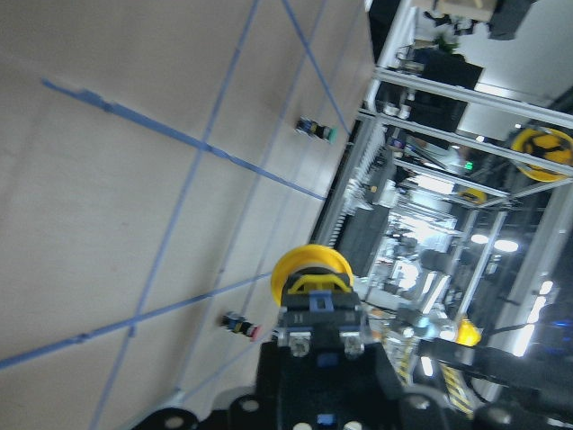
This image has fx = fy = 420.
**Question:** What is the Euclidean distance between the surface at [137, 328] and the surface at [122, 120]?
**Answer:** About 293 mm, straight-line.

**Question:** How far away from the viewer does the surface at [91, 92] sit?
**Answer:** That's 339 mm.

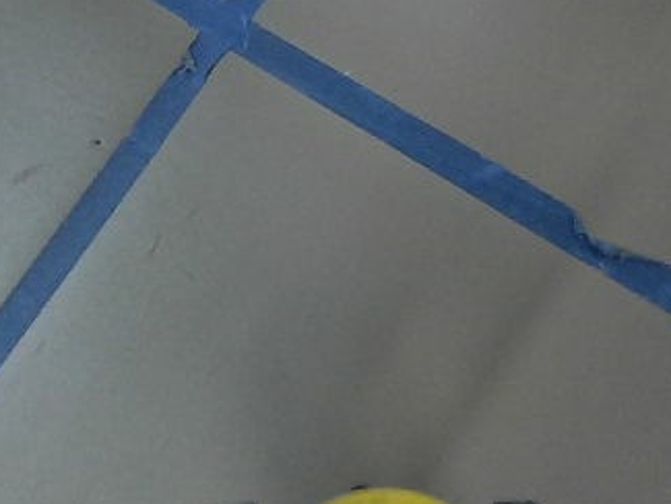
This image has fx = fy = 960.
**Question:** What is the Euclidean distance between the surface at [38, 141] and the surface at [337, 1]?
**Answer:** About 90 mm, straight-line.

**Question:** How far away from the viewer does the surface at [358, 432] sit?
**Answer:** That's 231 mm.

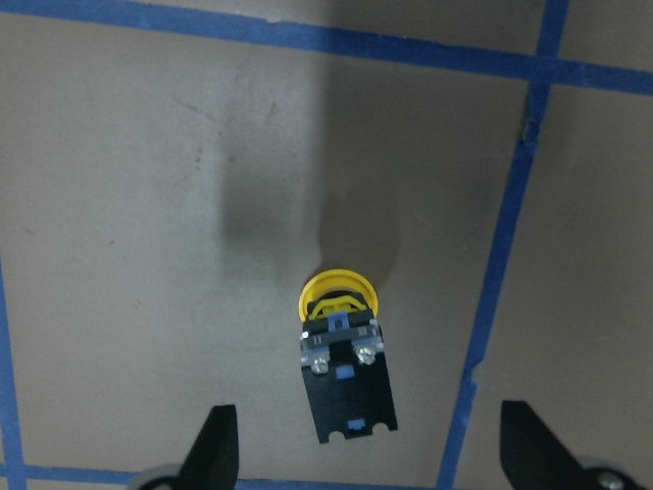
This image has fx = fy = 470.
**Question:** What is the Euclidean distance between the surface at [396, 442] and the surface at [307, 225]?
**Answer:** About 135 mm, straight-line.

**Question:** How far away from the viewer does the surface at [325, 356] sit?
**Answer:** That's 156 mm.

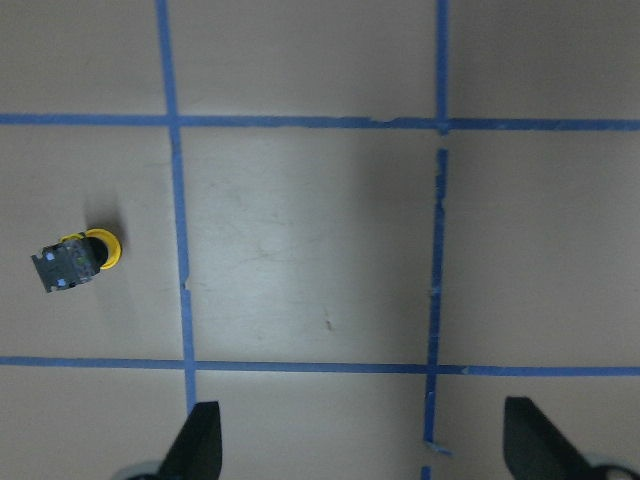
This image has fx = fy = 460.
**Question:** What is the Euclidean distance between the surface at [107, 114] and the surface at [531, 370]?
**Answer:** About 472 mm, straight-line.

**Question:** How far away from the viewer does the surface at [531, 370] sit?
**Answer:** That's 466 mm.

